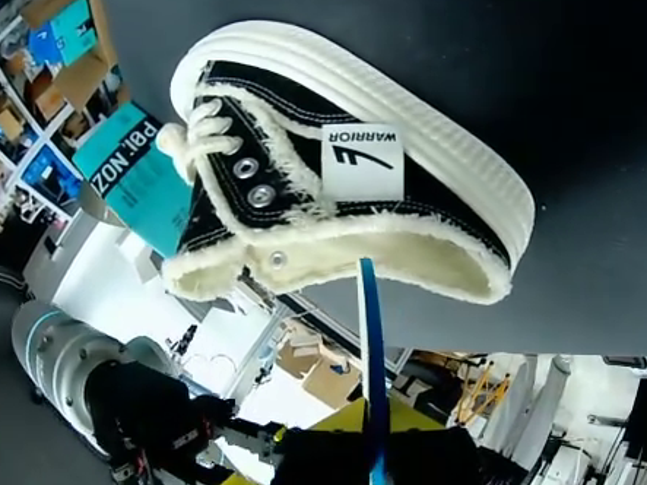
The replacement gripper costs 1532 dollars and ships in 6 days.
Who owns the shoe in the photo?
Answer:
The photo can't tell us who owns the shoe.
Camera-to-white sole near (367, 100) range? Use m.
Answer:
The camera is 0.13 metres from the white sole near (367, 100).
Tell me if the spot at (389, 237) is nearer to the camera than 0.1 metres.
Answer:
no
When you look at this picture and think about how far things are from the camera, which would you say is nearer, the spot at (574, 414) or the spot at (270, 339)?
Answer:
Should be the spot at (270, 339).
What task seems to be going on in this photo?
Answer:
A robot gripper seems to be reaching for or handling a shoe.
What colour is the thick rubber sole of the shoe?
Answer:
The sole is white.
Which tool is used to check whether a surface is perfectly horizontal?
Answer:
A spirit level is used to check whether a surface is horizontal.
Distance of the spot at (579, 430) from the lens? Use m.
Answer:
It's 2.04 metres away.
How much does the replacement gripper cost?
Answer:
The replacement gripper costs 1532 dollars.
